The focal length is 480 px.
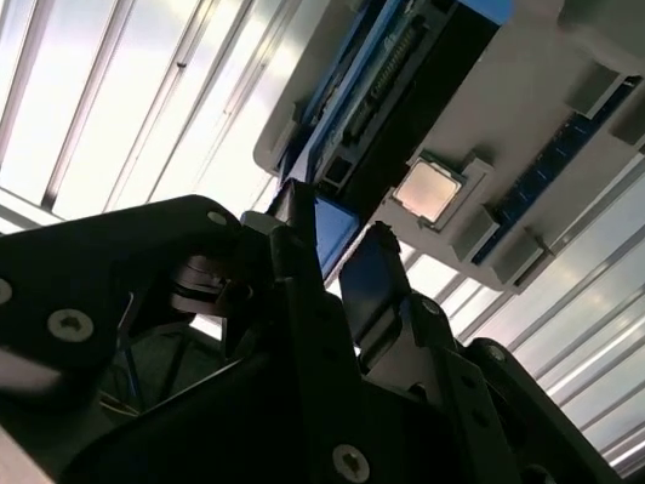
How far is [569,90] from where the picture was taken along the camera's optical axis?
28.6 centimetres

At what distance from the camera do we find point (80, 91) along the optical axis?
293mm

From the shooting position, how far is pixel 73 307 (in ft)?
0.227

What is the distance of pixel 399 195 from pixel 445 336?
205 mm

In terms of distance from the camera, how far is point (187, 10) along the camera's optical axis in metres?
0.271

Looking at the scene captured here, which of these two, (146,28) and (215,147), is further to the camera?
(215,147)

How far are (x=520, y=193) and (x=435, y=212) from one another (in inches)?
2.06

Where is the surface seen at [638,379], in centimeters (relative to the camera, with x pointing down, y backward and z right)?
(11.5, -40.6, 26.4)

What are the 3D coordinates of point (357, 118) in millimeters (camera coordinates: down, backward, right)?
(-37, -148, 10)

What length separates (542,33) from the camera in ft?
0.890

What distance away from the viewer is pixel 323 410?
0.070 m

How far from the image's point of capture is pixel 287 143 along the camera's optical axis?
0.292 metres

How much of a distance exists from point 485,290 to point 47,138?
32.4cm

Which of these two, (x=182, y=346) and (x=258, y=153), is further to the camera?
(x=182, y=346)

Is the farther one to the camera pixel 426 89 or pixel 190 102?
pixel 190 102

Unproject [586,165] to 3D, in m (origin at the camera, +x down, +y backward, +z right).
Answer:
(-0.048, -0.308, 0.165)

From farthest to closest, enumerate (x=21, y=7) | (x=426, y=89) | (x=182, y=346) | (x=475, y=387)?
(x=182, y=346) → (x=21, y=7) → (x=426, y=89) → (x=475, y=387)

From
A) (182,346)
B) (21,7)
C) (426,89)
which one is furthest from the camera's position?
(182,346)

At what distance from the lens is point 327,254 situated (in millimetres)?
158

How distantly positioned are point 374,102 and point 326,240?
0.045 metres

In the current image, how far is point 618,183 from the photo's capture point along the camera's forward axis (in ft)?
1.062

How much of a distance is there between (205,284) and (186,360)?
4.590 ft

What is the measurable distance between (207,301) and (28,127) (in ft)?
0.892
